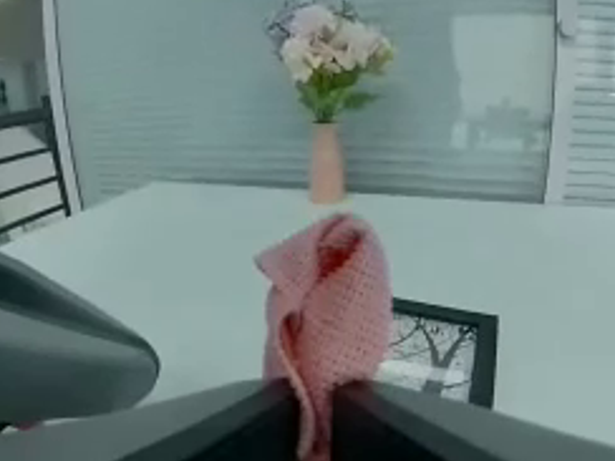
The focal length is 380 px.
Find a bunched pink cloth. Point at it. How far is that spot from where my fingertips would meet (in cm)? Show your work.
Where the fingertips would meet: at (294, 369), depth ≈ 10.7 cm
Bunched pink cloth: at (328, 290), depth ≈ 10.7 cm
Ahead = object depth - fingertip depth = 10.7 - 10.7 = 0.0 cm
Right of the fingertips ≈ 1.0 cm
Down from the fingertips ≈ -2.4 cm
Distance = √(ahead² + right² + down²) = √(0.0² + 1.0² + (-2.4)²) = 2.6 cm
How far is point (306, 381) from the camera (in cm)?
10.0
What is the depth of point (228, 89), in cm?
70.1
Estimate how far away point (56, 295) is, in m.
0.144
